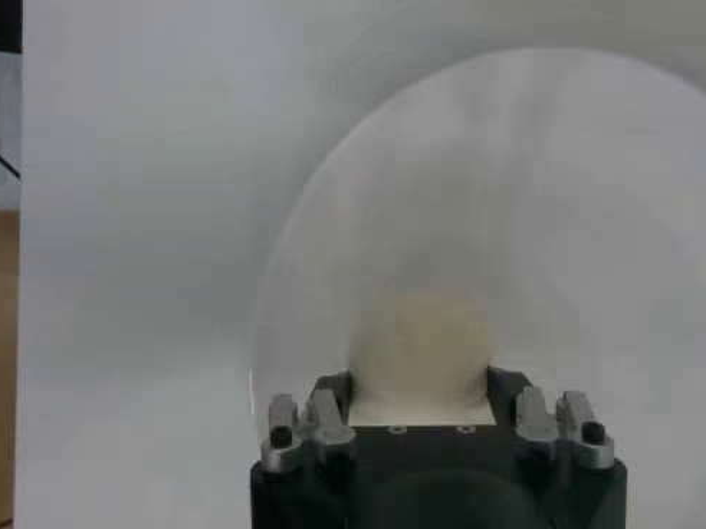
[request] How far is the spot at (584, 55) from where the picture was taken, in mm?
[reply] 219 mm
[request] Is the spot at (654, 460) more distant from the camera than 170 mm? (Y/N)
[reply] Y
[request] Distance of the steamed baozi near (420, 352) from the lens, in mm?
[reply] 221 mm
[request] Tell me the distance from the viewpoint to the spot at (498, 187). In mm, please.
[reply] 239 mm
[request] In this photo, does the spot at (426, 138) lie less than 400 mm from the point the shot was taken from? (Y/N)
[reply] Y
